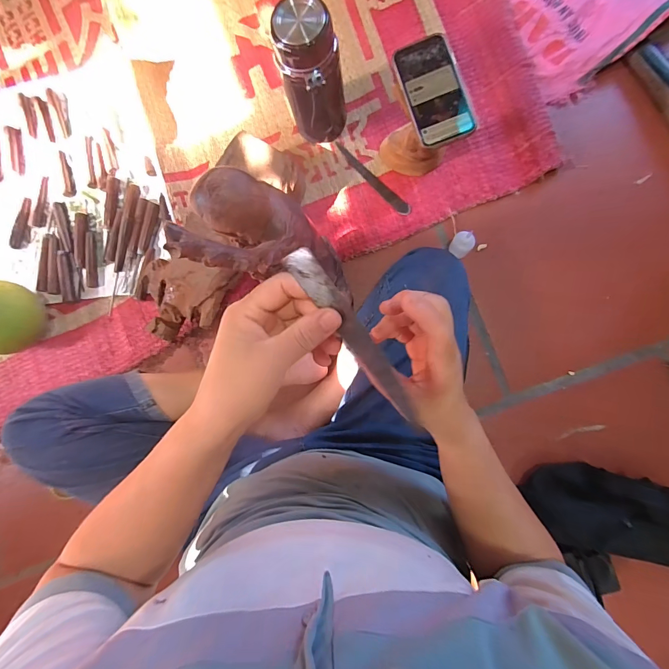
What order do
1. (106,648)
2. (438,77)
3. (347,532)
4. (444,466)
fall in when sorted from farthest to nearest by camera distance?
(438,77)
(444,466)
(347,532)
(106,648)

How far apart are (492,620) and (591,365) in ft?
1.745

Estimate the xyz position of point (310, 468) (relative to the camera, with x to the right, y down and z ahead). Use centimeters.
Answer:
(-2.6, 14.9, 39.4)

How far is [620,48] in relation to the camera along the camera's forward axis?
59.1 cm

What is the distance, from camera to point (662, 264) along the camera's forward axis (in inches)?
23.34

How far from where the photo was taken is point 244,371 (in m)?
0.227

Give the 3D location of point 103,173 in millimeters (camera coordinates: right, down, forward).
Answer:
(-462, -322, 710)

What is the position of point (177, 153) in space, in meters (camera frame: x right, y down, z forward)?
(-0.312, -0.361, 0.706)

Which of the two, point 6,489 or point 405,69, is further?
point 6,489

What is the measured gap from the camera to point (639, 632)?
22.66 inches

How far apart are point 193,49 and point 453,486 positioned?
0.917m

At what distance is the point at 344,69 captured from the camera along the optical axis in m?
0.689

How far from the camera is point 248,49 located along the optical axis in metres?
0.713

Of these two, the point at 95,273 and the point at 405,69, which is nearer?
the point at 405,69

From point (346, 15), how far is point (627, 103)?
1.771 feet

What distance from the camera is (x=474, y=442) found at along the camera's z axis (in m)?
0.330

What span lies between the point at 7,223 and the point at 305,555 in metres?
0.894

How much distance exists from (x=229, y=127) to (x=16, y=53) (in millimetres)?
515

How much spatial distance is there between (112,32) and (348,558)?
1.035 m

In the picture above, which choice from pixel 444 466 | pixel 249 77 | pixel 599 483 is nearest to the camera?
pixel 444 466

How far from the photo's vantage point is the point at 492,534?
13.34 inches

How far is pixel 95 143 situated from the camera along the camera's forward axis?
0.715m

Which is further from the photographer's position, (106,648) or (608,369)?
(608,369)
